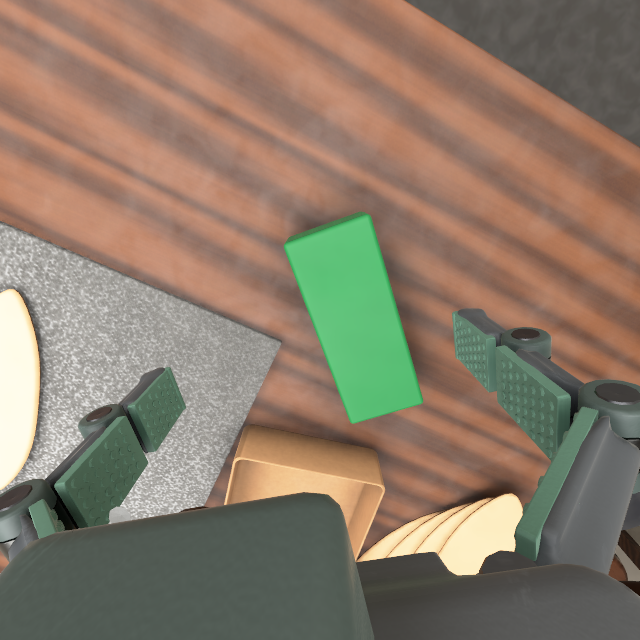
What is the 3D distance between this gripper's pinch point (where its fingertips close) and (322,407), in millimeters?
258

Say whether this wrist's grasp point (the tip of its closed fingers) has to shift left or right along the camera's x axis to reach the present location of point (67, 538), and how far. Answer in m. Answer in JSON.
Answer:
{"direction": "left", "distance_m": 0.020}

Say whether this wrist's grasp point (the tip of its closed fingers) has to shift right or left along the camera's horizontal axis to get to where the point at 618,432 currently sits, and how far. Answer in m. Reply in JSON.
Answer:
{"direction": "right", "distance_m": 0.076}

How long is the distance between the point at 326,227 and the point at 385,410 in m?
0.19

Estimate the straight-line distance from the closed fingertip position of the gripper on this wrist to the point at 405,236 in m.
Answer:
0.22

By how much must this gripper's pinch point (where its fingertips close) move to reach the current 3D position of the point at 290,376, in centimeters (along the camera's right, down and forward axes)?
(-3.0, 4.5, 22.9)

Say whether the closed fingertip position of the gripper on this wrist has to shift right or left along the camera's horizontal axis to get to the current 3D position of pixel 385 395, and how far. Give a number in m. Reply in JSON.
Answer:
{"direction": "right", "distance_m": 0.070}

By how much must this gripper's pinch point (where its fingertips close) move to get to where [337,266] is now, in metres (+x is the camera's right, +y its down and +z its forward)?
(0.019, -0.068, 0.135)

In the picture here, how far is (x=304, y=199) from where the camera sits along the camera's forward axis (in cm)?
33.4

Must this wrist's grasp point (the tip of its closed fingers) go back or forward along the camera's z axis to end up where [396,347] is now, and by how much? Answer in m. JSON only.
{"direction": "forward", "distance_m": 0.162}

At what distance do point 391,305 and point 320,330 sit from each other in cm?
7.0

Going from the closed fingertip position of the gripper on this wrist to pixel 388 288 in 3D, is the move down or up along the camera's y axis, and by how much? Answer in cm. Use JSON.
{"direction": "up", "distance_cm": 4.9}

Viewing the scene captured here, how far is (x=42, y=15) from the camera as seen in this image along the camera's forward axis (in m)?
0.28

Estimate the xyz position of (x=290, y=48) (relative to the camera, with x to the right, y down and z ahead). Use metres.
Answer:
(-0.025, -0.230, 0.292)

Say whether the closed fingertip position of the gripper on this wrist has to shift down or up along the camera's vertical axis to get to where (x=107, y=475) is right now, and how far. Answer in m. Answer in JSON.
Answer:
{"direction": "down", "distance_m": 0.033}

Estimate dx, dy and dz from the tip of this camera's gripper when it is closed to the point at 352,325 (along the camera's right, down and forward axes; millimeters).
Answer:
(34, -15, 154)

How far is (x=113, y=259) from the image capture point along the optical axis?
0.35 meters

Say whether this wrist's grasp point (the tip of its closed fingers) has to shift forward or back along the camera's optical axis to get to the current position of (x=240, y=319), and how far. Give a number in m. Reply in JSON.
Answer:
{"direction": "forward", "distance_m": 0.205}

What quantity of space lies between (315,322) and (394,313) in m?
0.07

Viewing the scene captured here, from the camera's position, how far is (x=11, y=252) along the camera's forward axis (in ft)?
1.13
